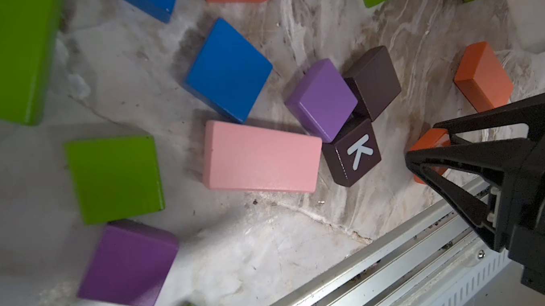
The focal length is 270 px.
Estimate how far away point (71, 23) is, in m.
0.10
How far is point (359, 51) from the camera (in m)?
0.17
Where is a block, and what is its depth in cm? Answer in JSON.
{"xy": [115, 168], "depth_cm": 10.5}
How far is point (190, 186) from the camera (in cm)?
13.4
